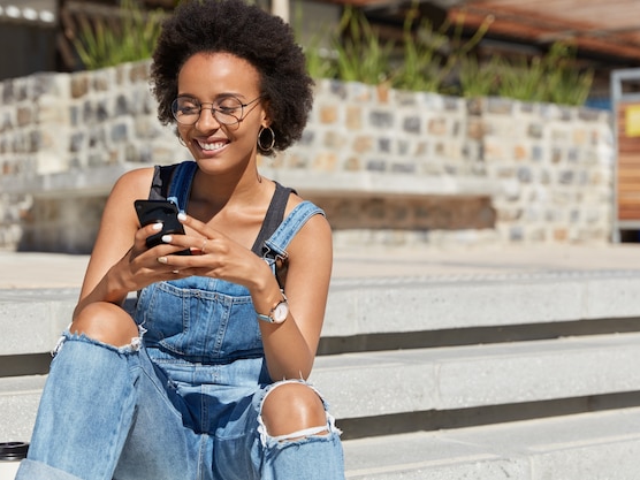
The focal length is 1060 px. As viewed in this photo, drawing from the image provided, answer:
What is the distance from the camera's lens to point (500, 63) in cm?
1286

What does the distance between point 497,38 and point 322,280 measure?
12.9m

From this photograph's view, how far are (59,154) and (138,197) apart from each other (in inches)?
274

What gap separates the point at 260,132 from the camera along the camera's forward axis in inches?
116

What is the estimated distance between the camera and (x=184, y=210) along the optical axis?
291 cm

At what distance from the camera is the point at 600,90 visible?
18.1 metres

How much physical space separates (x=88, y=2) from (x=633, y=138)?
20.7ft

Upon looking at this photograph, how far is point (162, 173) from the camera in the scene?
2929mm

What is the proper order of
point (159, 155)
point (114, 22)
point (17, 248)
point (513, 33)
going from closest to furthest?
point (159, 155)
point (17, 248)
point (114, 22)
point (513, 33)

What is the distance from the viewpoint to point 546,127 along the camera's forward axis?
11.5 metres

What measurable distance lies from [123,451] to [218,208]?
28.8 inches

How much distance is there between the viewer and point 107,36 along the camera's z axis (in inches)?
358

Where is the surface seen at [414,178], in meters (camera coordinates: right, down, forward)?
(0.86, -0.55, 9.65)

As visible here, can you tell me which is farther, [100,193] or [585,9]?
[585,9]

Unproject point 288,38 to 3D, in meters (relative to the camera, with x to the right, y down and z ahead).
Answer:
(-0.09, -0.55, 2.88)

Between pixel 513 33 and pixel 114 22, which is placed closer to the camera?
pixel 114 22

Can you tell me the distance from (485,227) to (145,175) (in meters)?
8.25

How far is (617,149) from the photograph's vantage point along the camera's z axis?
39.8 feet

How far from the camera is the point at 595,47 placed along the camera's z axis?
15578mm

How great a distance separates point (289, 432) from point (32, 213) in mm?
7806

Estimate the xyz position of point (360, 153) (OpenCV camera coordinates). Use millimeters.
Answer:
(371, -785, 9679)

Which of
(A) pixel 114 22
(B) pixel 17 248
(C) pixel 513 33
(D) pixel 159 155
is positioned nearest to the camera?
(D) pixel 159 155

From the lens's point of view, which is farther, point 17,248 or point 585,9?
point 585,9
